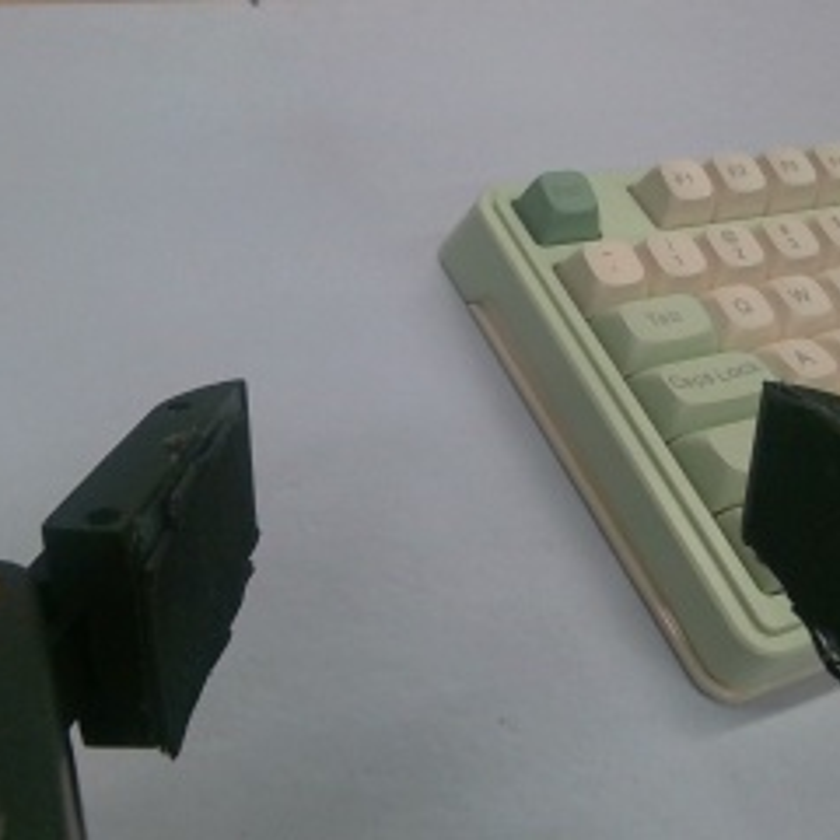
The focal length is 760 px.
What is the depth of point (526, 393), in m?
0.20
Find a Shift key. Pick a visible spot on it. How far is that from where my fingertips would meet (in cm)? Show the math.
Where the fingertips would meet: pixel (491, 433), depth ~ 11.2 cm
Shift key: pixel (698, 393), depth ~ 16.5 cm
Ahead = object depth - fingertip depth = 16.5 - 11.2 = 5.3 cm
Right of the fingertips ~ 5.0 cm
Down from the fingertips ~ -0.8 cm
Distance = sqrt(ahead**2 + right**2 + down**2) = sqrt(5.3**2 + 5.0**2 + (-0.8)**2) = 7.3 cm
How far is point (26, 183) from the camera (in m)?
0.24
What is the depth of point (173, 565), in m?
0.07
